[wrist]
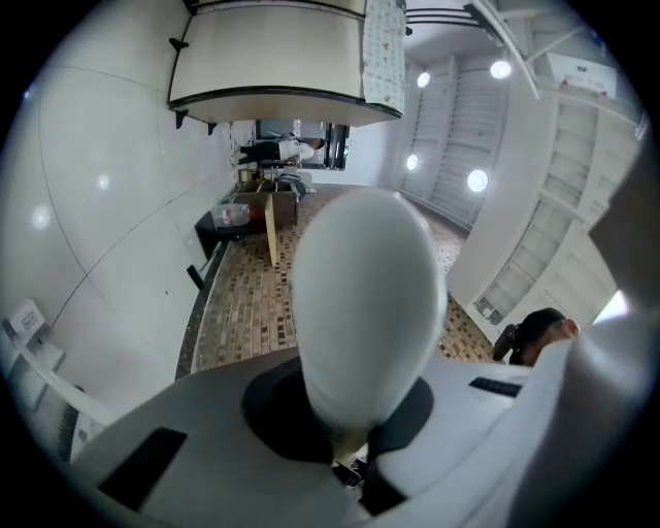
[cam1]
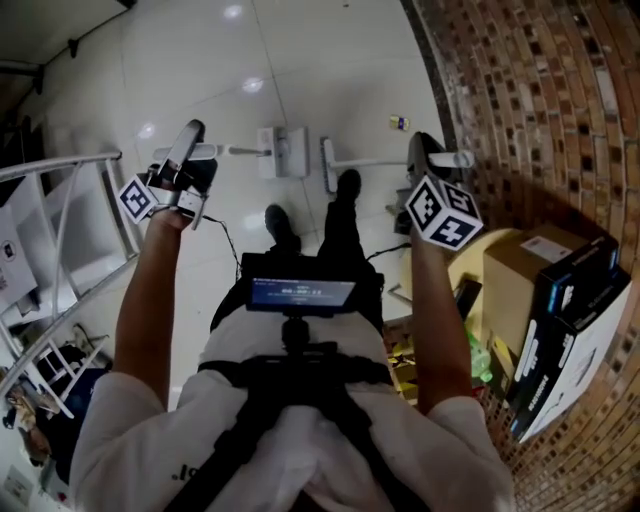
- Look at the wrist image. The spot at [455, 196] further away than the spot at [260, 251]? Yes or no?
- yes
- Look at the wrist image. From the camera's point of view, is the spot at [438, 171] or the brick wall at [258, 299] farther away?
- The spot at [438, 171] sits farther back.
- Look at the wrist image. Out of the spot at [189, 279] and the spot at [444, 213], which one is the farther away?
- I think the spot at [444, 213].
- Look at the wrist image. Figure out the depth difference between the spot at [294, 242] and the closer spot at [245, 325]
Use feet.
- Approximately 3.2 feet.
